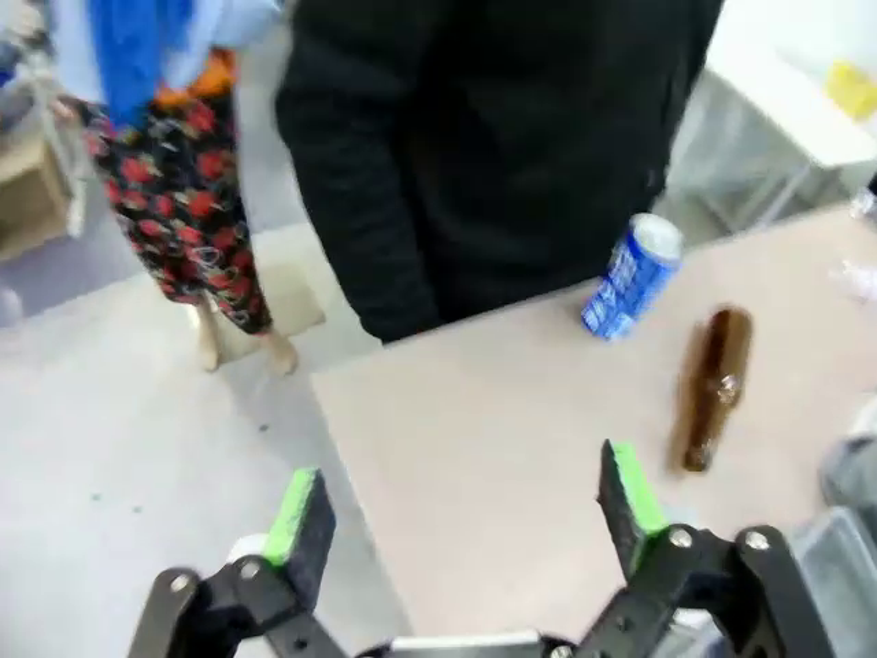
Quick check: width of the upright blue can? 0.049m.
Depth of the upright blue can from the viewer? 0.397m.
